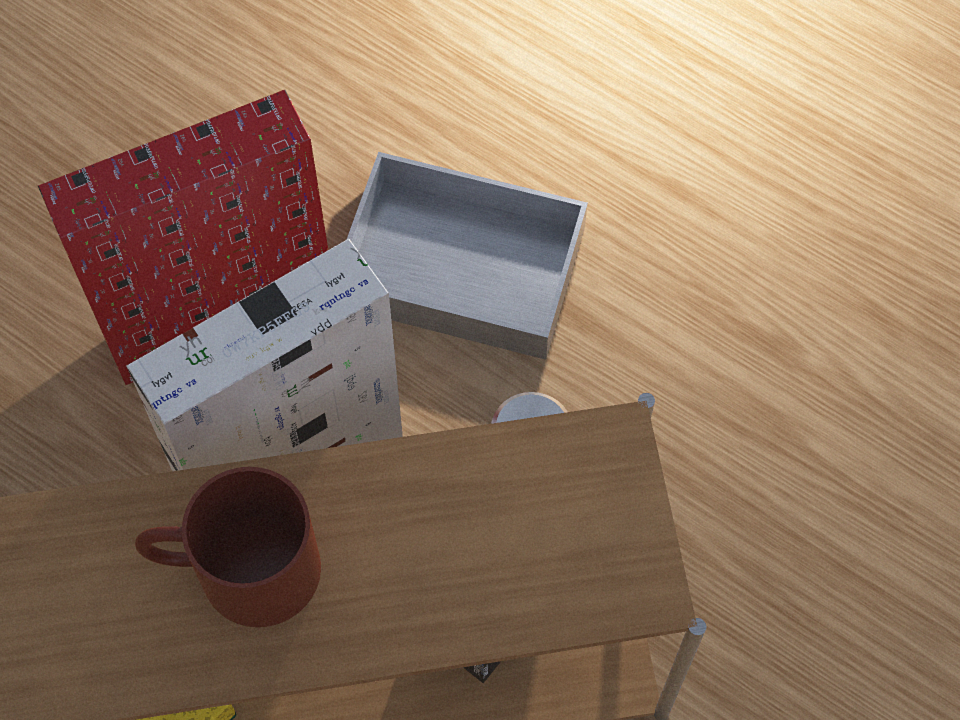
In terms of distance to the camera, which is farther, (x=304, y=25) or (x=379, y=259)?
(x=304, y=25)

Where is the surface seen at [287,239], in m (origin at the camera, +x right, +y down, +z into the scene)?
(-0.161, -0.100, 1.419)

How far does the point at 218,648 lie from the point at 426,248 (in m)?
0.525

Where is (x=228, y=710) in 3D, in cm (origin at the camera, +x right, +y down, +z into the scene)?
(-19.9, 27.7, 134.6)

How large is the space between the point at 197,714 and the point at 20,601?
0.729ft

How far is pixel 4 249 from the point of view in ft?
5.142

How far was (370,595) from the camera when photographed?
1169 millimetres

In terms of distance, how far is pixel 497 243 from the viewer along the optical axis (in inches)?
61.74

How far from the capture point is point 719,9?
1686 mm

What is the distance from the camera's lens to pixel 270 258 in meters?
1.433

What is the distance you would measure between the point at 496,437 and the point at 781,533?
35.0 centimetres

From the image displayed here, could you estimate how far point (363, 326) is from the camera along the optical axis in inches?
48.50

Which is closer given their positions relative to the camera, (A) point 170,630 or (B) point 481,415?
(A) point 170,630

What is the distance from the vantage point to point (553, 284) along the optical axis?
61.03 inches

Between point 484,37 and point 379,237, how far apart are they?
0.247m

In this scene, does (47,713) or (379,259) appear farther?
(379,259)

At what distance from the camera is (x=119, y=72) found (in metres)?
1.651
